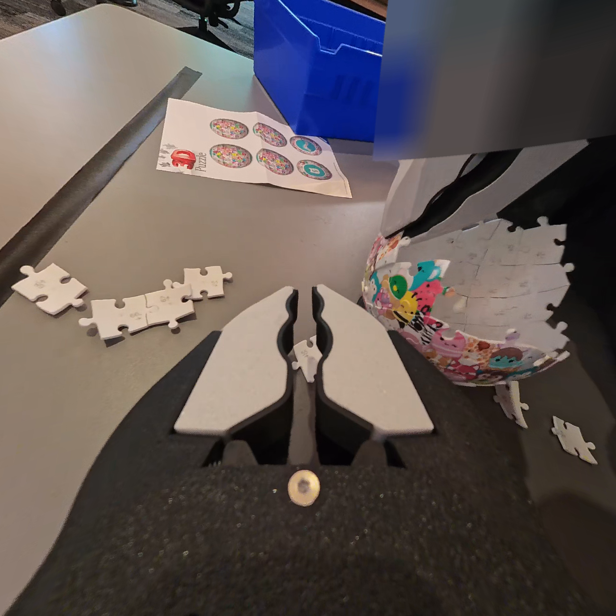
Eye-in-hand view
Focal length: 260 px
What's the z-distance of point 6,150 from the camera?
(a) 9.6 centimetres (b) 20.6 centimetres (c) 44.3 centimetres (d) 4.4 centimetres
b
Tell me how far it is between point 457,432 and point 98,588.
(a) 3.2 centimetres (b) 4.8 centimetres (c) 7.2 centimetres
c
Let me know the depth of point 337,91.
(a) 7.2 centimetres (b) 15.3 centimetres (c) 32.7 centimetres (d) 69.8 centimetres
c
